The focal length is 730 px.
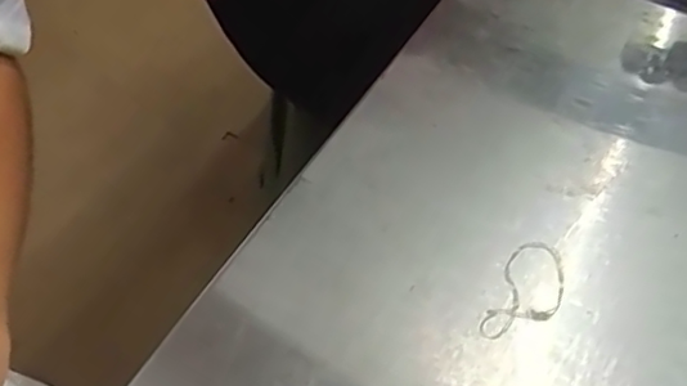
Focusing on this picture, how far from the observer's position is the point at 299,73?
2.438 feet

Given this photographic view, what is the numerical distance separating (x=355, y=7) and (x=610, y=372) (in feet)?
1.139

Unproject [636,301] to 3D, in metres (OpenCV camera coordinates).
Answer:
(0.140, 0.052, 0.349)

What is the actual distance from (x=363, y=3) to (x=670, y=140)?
268 millimetres

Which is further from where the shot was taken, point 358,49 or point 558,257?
point 358,49

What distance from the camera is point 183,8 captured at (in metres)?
1.471

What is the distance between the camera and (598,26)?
1.799ft

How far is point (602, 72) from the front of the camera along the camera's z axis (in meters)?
0.578

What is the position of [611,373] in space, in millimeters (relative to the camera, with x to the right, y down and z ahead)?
(119, 80, 324)

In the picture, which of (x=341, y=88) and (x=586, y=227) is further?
(x=341, y=88)

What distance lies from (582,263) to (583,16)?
0.834 ft

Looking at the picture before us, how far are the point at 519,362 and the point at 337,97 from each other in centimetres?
41.1

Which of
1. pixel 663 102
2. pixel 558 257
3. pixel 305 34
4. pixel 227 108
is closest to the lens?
pixel 558 257

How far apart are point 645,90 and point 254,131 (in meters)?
0.906

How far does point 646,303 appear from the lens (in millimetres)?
347

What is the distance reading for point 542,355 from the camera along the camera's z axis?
0.331 metres

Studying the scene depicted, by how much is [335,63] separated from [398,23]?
0.400 ft

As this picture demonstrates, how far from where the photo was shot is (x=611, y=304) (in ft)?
1.142

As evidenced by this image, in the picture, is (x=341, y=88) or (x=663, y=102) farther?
(x=341, y=88)

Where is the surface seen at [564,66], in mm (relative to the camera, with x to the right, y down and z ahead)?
(177, -102, 585)

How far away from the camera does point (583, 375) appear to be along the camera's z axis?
1.064 ft

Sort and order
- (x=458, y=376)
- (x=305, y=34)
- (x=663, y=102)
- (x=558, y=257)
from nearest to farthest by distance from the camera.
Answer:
(x=458, y=376) < (x=558, y=257) < (x=663, y=102) < (x=305, y=34)

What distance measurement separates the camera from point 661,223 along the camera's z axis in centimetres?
38.6
